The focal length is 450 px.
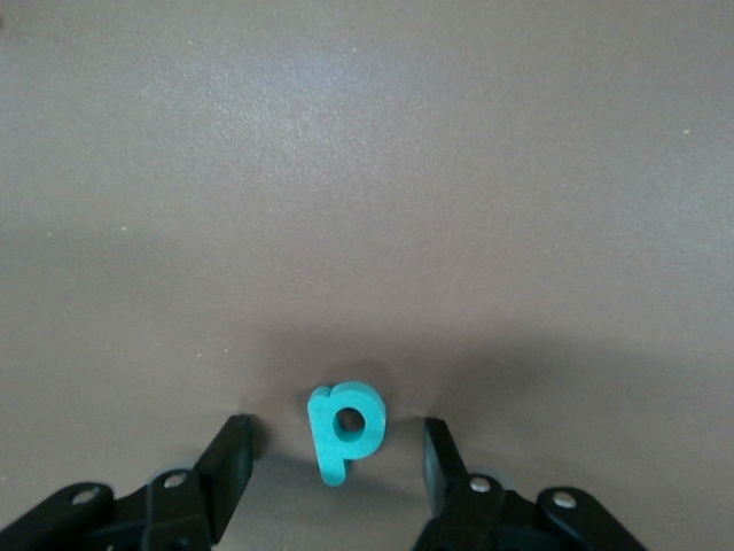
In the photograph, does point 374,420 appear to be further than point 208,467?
Yes

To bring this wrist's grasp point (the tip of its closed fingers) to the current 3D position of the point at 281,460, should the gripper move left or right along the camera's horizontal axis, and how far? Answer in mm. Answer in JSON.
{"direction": "left", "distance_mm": 20}

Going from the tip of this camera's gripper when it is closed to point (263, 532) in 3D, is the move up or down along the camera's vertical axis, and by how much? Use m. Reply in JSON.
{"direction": "down", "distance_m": 0.032}

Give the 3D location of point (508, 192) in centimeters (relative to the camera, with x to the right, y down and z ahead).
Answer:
(4.5, -2.8, 14.5)

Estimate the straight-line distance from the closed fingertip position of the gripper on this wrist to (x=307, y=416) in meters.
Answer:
0.018

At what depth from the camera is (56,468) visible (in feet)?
0.525

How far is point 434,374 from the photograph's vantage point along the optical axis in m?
0.151

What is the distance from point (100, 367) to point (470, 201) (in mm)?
141

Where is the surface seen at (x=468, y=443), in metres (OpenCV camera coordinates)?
(0.034, 0.057, 0.153)

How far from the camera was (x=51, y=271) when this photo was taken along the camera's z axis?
15.4 cm

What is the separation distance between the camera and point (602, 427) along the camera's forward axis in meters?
0.150

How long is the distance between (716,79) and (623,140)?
33mm

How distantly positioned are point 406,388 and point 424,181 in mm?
70

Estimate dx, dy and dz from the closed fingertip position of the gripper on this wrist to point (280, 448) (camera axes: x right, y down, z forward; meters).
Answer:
(-0.021, 0.000, -0.008)

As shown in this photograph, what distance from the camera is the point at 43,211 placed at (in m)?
0.152

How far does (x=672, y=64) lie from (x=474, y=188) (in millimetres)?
73

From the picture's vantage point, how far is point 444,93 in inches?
5.64

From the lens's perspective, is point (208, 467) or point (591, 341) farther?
point (591, 341)

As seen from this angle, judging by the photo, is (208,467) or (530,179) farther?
(530,179)

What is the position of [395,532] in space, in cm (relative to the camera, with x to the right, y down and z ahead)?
(0.9, 9.0, 15.6)

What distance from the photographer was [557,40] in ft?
0.461

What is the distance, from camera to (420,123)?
14.4cm

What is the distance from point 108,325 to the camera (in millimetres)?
155

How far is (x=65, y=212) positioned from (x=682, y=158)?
0.207 m

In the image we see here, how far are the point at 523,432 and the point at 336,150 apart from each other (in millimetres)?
114
